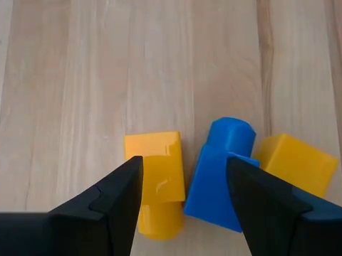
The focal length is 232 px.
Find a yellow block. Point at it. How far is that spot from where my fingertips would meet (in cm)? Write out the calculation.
Where the fingertips would meet: at (184, 170), depth ~ 11.0 cm
Yellow block: at (157, 178), depth ~ 12.0 cm
Ahead = object depth - fingertip depth = 12.0 - 11.0 = 1.0 cm
Right of the fingertips ~ -1.3 cm
Down from the fingertips ~ 0.6 cm
Total distance = sqrt(ahead**2 + right**2 + down**2) = sqrt(1.0**2 + (-1.3)**2 + 0.6**2) = 1.7 cm
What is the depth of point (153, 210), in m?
0.120
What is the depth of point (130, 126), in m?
0.157
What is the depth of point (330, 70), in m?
0.155
